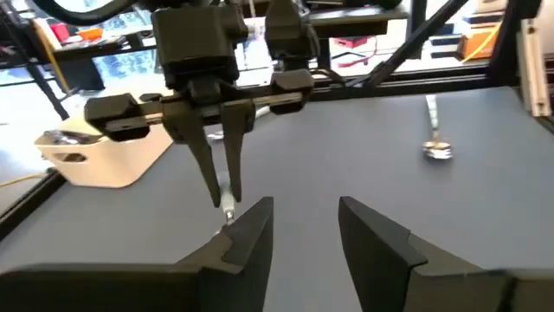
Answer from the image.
Relative to the TCP, is the loose spoon at pixel (436,149) off to the right? (Y/N)
=> Y
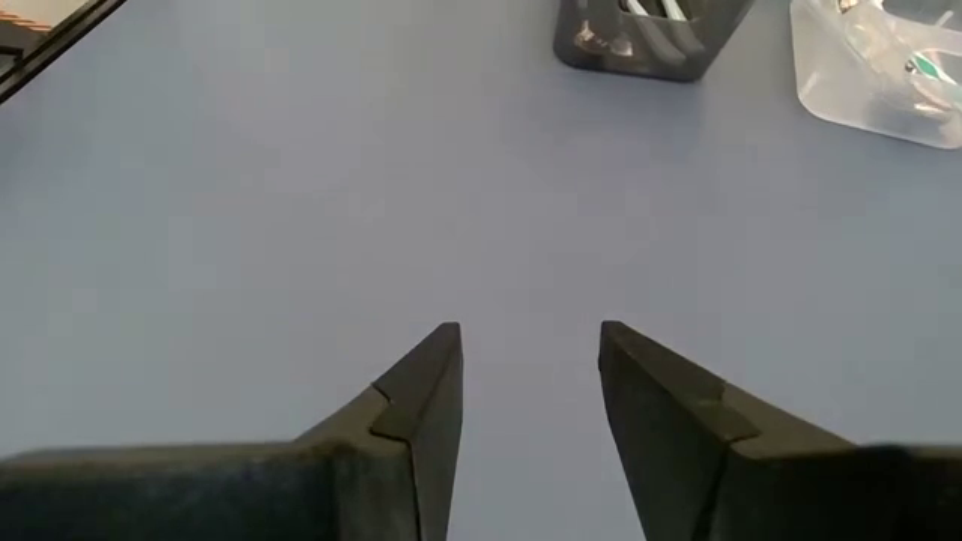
Relative to the TCP, is the dark bin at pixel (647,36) off to the right? (Y/N)
=> Y
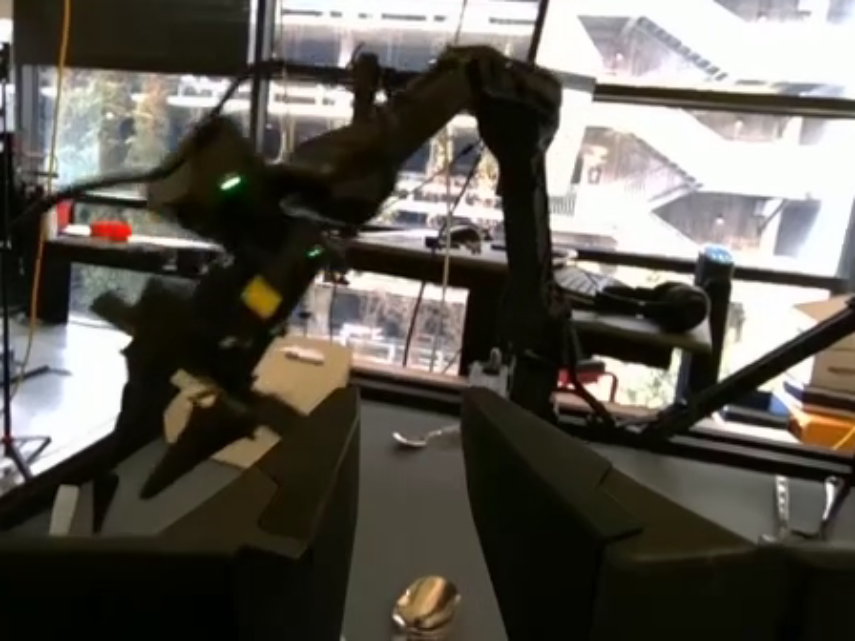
Relative to the TCP, is the spoon at pixel (426,601) off to the right? (Y/N)
=> Y
